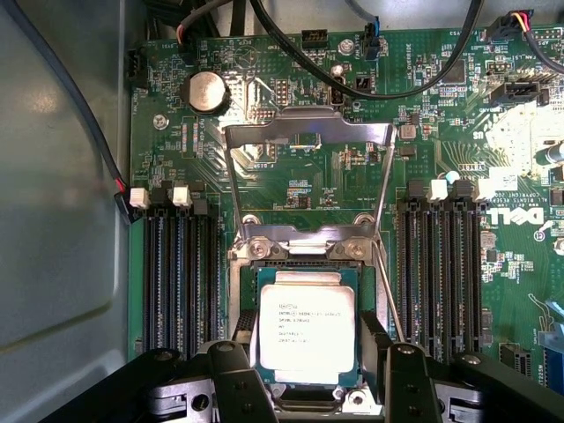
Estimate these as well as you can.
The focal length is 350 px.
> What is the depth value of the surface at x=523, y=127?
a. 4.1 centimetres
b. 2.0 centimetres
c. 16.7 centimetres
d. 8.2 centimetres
c
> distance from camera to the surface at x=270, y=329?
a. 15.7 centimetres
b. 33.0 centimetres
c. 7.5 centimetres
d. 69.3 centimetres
a
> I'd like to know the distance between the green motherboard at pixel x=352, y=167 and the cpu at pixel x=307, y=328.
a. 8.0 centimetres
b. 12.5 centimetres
a
